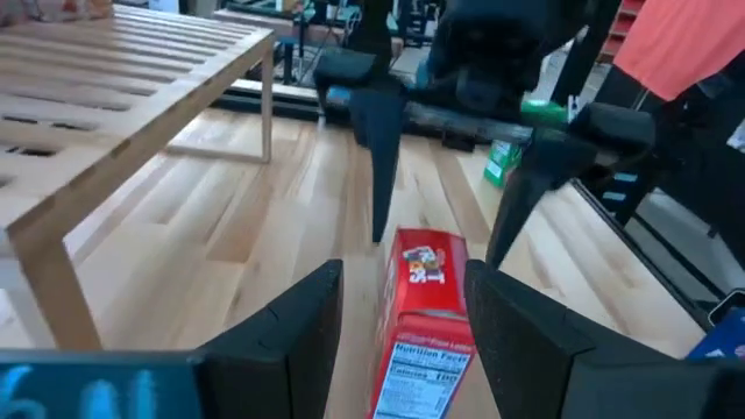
[request] How far forward, along the gripper's axis, is the red cereal box located at (425, 339) from the tips of the jaws?
[reply] approx. 43 mm
[request] To point my fingers straight at the red cereal box located at (425, 339), up or down in my image?
[reply] down
[request] How much lateral travel brings the tool tip in line with the red cereal box located at (425, 339)?
[reply] right 12 mm
